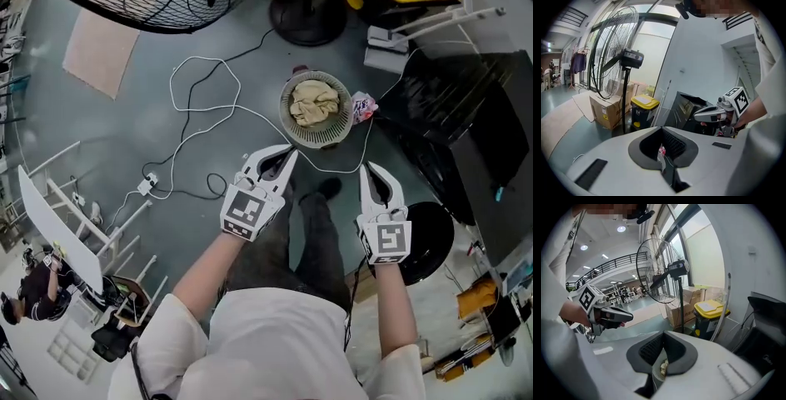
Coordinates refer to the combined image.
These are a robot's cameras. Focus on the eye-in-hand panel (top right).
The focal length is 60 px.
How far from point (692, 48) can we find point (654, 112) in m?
1.421

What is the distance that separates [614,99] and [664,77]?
2.927ft

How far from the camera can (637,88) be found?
3.751 feet

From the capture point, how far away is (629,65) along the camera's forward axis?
39.7cm

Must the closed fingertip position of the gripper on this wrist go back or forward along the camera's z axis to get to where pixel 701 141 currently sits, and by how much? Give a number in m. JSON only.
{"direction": "back", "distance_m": 0.064}

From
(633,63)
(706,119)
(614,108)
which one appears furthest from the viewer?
(614,108)

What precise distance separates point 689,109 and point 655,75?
1.081m

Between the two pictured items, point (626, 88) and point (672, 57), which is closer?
point (626, 88)

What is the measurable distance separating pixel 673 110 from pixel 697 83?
0.762 metres

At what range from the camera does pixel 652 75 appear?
1249 millimetres

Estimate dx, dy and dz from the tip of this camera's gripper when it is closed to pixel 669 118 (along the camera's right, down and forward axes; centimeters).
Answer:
(9.7, 24.8, 74.3)

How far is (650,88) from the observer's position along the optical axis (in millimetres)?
1327

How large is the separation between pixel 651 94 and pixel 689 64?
1.027m

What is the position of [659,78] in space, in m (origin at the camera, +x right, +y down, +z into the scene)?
(-0.054, -0.355, 0.991)

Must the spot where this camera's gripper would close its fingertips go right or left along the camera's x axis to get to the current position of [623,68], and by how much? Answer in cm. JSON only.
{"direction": "left", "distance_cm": 34.4}

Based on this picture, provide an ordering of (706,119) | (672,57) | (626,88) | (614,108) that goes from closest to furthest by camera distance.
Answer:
(706,119)
(626,88)
(614,108)
(672,57)

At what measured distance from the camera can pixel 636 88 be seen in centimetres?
114.1

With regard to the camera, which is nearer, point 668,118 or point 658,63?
point 668,118

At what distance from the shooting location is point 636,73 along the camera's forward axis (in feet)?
4.016

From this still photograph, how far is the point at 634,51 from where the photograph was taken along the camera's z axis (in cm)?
36.2

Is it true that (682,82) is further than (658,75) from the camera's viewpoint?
No

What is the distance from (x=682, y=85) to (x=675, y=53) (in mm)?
590

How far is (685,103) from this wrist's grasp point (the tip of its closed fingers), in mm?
444

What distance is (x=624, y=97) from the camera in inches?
21.09

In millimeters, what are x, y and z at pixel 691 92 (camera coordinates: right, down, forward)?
(575, -133, 1089)

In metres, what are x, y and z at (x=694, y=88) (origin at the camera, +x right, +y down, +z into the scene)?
(0.643, -0.210, 1.064)

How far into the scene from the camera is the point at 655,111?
1.035 m
